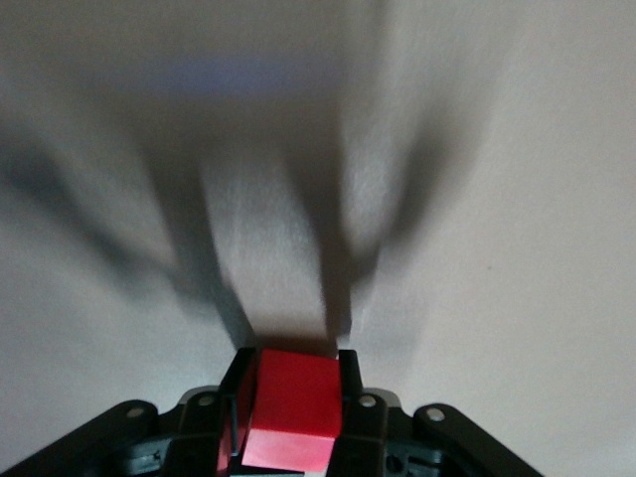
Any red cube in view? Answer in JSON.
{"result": true}
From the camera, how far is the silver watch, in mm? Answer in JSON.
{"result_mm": null}
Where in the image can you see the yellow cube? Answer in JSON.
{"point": null}
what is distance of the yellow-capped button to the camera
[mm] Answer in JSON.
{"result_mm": null}
